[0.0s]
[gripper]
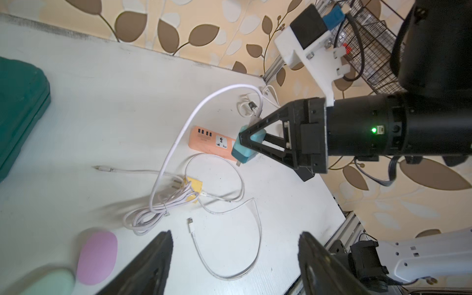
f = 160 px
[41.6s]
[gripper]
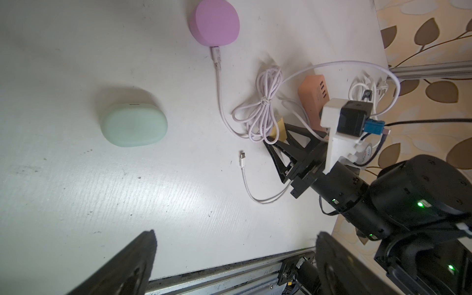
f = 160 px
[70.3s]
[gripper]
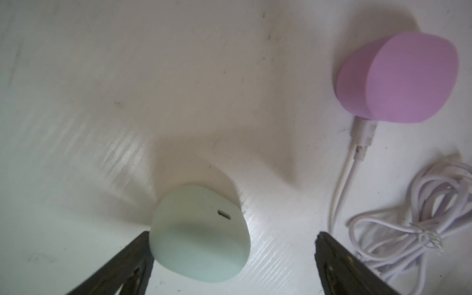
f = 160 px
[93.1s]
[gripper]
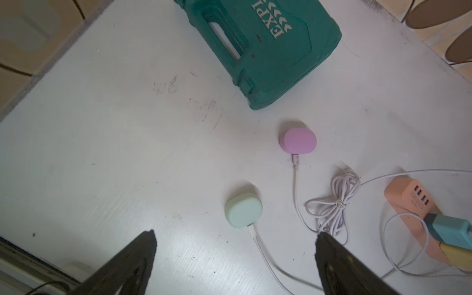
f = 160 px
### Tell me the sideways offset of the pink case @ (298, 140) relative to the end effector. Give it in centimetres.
right 10.5

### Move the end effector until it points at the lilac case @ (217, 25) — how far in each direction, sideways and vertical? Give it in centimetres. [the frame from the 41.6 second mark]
left 2.1 / up 11.9

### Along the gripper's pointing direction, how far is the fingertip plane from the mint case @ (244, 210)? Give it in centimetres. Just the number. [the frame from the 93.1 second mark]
12.6

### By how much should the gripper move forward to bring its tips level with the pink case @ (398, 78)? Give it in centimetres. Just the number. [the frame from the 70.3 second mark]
2.5

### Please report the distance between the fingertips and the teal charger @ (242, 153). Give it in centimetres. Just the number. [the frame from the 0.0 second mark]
14.3

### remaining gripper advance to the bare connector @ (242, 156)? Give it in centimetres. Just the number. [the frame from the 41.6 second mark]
18.4

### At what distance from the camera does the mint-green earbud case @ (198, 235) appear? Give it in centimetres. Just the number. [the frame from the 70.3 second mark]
7.9

